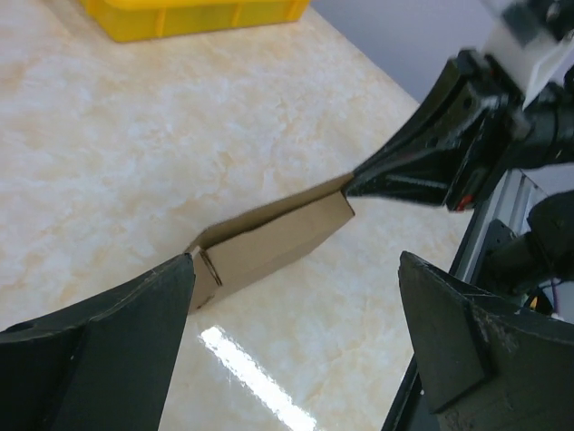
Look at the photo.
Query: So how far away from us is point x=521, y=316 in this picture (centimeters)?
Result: Its depth is about 8.1 cm.
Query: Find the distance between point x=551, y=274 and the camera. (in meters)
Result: Close to 0.401 m.
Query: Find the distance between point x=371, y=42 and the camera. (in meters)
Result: Approximately 0.687 m.
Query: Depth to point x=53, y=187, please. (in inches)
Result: I'd estimate 11.2 in.
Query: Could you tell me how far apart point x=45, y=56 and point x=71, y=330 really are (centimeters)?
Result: About 38.3 cm apart.
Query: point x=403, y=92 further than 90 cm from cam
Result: No
